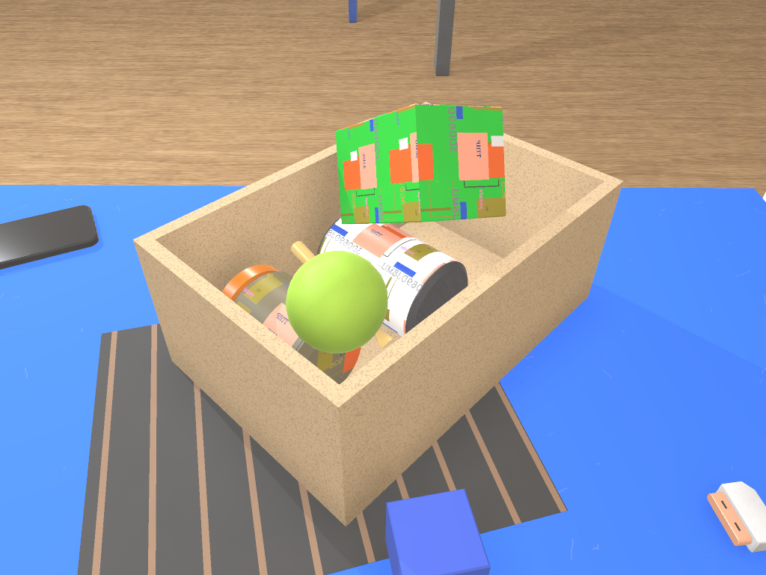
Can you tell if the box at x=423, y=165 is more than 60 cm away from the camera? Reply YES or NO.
NO
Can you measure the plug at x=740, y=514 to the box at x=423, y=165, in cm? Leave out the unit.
29.5
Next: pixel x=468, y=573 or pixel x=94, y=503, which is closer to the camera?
pixel x=468, y=573
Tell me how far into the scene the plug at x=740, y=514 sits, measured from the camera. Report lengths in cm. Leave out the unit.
38.2
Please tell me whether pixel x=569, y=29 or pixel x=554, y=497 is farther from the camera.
pixel x=569, y=29
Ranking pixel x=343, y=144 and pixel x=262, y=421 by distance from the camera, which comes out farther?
pixel x=343, y=144
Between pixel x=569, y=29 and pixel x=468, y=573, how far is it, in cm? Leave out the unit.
299.8
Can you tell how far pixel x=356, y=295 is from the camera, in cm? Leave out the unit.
35.8
